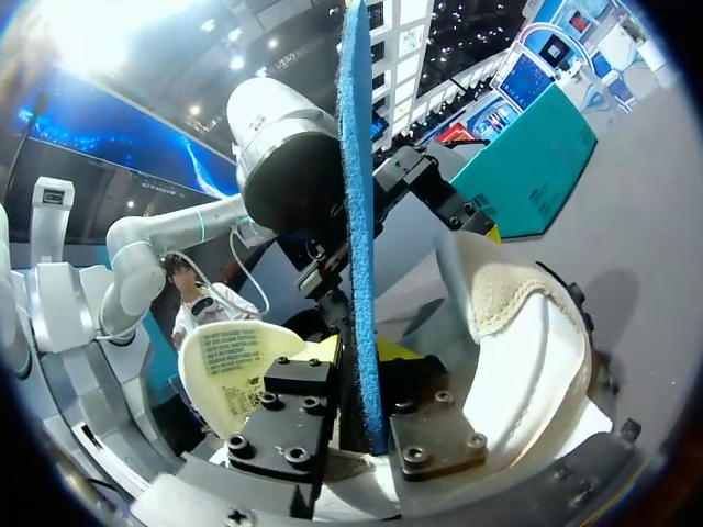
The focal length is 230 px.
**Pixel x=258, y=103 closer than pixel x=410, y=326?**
yep

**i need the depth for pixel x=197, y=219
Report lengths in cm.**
49.1 cm

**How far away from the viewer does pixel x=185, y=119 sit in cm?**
377.0 cm

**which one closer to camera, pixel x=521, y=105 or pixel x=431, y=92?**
pixel x=521, y=105

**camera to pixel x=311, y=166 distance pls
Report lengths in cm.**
11.9 cm

